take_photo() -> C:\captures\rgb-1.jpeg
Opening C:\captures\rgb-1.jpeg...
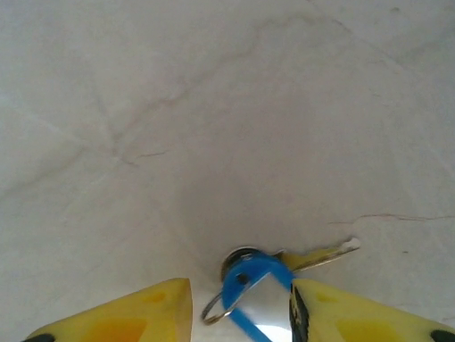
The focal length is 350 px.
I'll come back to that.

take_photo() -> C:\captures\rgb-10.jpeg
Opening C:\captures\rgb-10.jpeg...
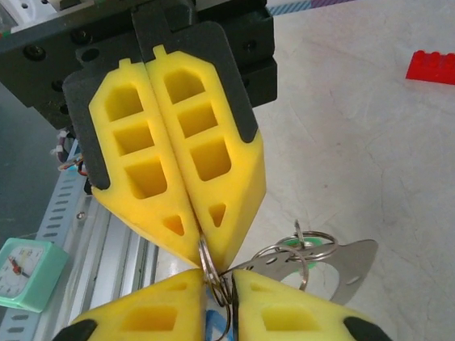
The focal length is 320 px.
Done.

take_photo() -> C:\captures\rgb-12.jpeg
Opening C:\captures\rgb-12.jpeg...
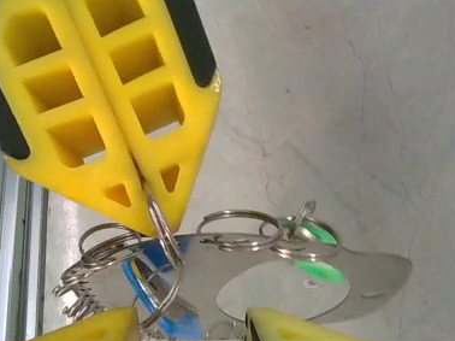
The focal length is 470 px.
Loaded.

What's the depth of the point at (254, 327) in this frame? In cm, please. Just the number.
8.3
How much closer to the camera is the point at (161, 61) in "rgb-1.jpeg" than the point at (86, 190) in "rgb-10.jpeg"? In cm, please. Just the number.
27.9
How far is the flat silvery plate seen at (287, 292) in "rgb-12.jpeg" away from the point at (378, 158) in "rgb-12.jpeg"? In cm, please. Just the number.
10.7
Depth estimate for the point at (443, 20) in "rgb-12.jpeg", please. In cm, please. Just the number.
36.4
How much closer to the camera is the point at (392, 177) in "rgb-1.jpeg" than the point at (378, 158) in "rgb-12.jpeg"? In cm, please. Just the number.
22.1
